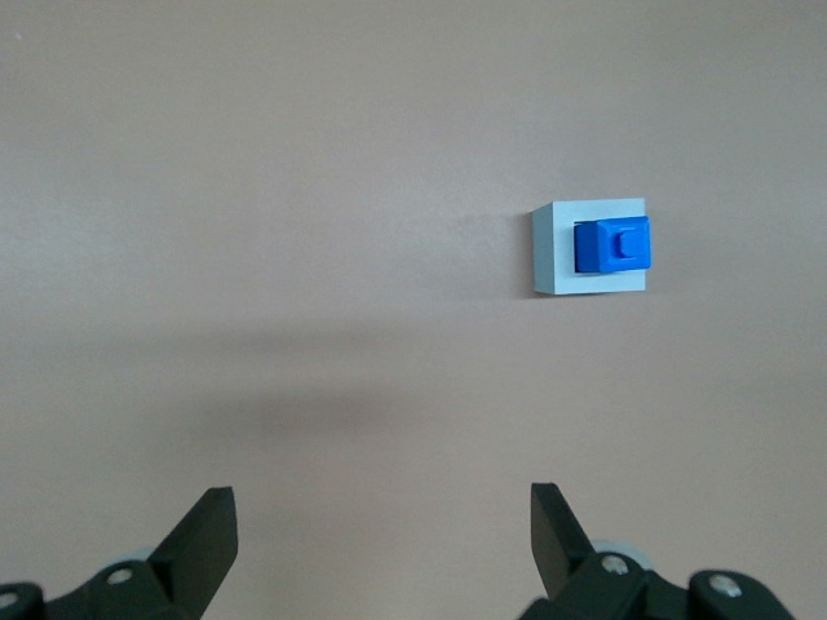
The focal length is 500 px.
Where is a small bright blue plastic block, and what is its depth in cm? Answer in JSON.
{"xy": [615, 244], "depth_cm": 42.6}
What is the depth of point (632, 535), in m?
0.587
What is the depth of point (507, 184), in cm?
55.7
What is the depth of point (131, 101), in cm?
54.0
